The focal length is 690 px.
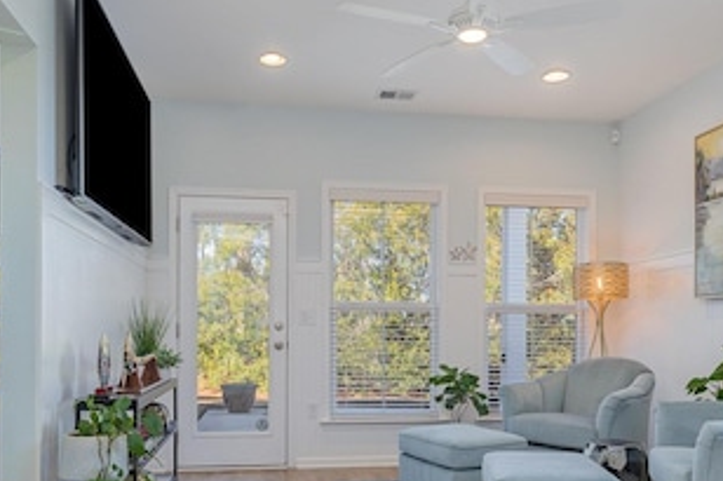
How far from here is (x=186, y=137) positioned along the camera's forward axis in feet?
17.3

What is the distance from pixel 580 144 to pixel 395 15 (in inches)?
116

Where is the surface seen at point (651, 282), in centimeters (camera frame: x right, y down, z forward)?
(217, 34, 518)

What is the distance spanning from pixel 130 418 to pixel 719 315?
361 centimetres

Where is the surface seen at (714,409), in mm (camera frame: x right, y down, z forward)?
(1820, 882, 3488)

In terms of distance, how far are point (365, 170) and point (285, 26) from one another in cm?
161

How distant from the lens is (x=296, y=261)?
17.3ft

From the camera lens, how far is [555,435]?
4368 mm

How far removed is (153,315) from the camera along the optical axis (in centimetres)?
503

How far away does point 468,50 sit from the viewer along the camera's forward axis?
4.28 m

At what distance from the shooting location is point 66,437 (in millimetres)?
2649

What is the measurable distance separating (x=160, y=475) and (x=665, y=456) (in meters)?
3.20

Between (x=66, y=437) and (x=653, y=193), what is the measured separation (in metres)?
4.38

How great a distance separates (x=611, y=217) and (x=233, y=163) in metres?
3.05

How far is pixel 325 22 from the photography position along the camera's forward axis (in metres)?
3.98

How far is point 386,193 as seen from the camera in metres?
5.47

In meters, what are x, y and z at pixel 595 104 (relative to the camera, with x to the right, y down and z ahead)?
(1.74, -0.98, 5.36)

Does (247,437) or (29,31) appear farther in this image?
(247,437)

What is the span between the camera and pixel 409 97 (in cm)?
516

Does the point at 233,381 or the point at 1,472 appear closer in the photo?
the point at 1,472
